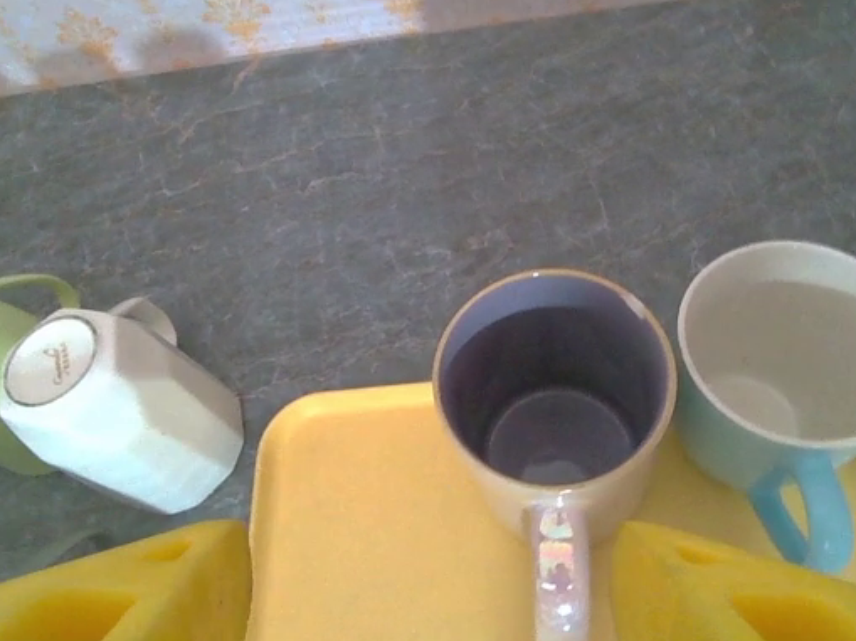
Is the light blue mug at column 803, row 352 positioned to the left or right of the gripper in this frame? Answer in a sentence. Relative to the gripper, the light blue mug at column 803, row 352 is on the right.
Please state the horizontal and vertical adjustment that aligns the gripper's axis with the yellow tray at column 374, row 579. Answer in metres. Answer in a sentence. The sideways and vertical offset from the gripper's axis to the yellow tray at column 374, row 579 is 0.028 m left and 0.190 m down.
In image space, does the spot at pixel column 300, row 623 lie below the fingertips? Yes.
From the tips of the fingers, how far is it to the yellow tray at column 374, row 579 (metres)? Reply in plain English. Straight-line range from the fingertips to the yellow tray at column 374, row 579: 0.252 m.
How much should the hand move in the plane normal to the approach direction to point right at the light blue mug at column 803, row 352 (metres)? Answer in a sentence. The alignment correction needed for the light blue mug at column 803, row 352 in the gripper's own frame is 0.168 m right and 0.076 m down.
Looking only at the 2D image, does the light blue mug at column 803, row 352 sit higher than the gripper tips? Yes.
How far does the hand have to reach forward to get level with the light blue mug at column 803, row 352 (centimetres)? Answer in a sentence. Projected onto the approach axis, the distance from the fingertips to the light blue mug at column 803, row 352 comes to 18.8 cm.
